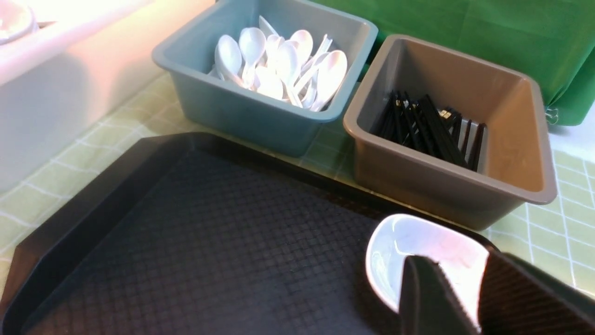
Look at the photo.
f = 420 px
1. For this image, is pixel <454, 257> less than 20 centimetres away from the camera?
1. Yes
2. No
2.
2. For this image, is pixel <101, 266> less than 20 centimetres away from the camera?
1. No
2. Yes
1.
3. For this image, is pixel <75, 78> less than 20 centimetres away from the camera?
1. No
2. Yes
1.
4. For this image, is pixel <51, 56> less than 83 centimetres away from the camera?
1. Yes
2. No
1.
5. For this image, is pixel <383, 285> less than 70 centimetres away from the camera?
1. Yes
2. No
1.
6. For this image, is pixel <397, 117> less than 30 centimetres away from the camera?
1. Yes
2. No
2.
